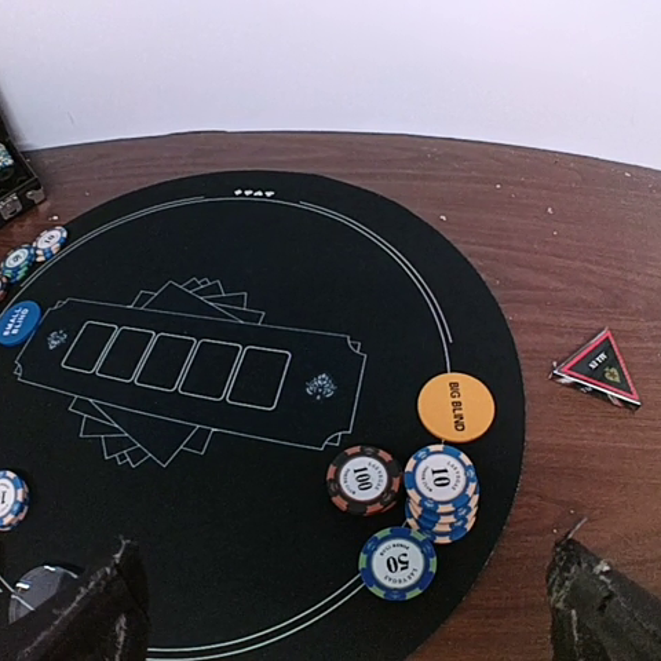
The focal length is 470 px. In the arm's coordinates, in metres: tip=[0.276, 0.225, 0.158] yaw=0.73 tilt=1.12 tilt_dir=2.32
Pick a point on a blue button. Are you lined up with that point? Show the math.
Blue button: pixel (19, 322)
Spot straight below the gripper: (361, 624)
Offset right in the picture ~ -0.285 m
Offset up in the picture ~ 0.205 m
Picture right, in the arm's axes = (cos(yaw), sin(yaw)) = (cos(0.73), sin(0.73)) = (0.745, 0.667)
Picture up, in the arm's axes = (-sin(yaw), cos(yaw)) = (-0.667, 0.745)
Move = offset right * picture right + offset up * picture up = -0.285 * (0.745, 0.667) + 0.205 * (-0.667, 0.745) = (-0.349, -0.037) m
Goal = tip + move = (0.276, 0.225) + (-0.349, -0.037) = (-0.073, 0.188) m
Distance to move = sqrt((-0.349)**2 + (-0.037)**2) = 0.351 m
Lined up (within 0.02 m)? 0.351 >= 0.02, so no
